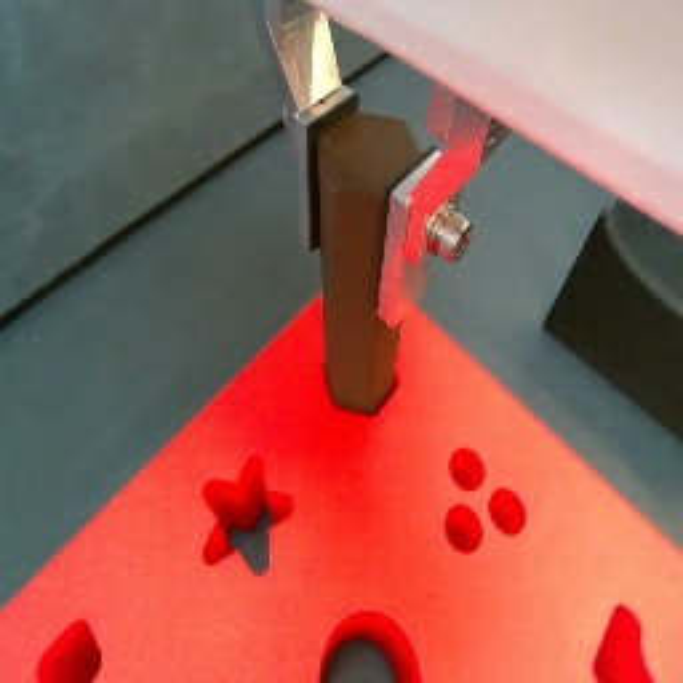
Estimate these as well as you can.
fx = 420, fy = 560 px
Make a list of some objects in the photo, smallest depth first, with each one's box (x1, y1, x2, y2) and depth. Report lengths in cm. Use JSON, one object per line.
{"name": "red board with holes", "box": [0, 301, 683, 683], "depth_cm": 18.1}
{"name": "black plastic part", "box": [544, 203, 683, 438], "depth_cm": 23.2}

